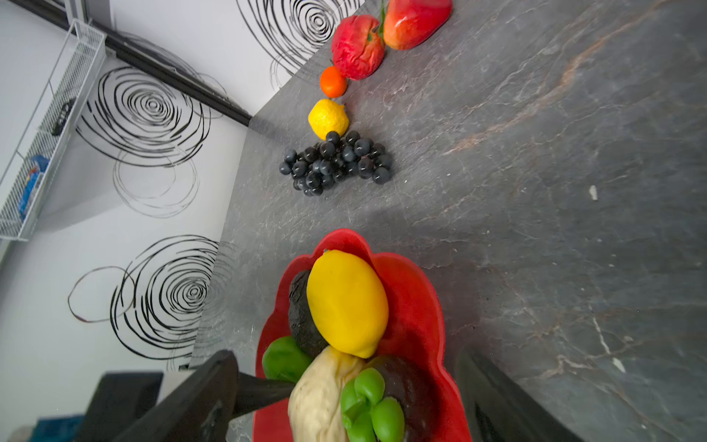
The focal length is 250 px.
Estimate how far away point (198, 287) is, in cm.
72.8
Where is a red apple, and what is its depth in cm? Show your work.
Location: (413, 17)
Edge pixels: (383, 24), (441, 24)
Apparent span = 441 - 383 = 58 px
Physical span ≈ 6.5 cm
Distance from the camera = focal length × physical span / apparent span = 250 × 6.5 / 58 = 28.0 cm
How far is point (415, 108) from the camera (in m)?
0.281
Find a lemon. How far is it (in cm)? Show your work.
Location: (327, 117)
Edge pixels: (310, 125), (345, 112)
Apparent span = √((345 - 310)² + (125 - 112)²) = 37 px
Physical span ≈ 5.2 cm
Distance from the camera = focal length × physical span / apparent span = 250 × 5.2 / 37 = 35.1 cm
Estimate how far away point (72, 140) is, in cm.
58.4
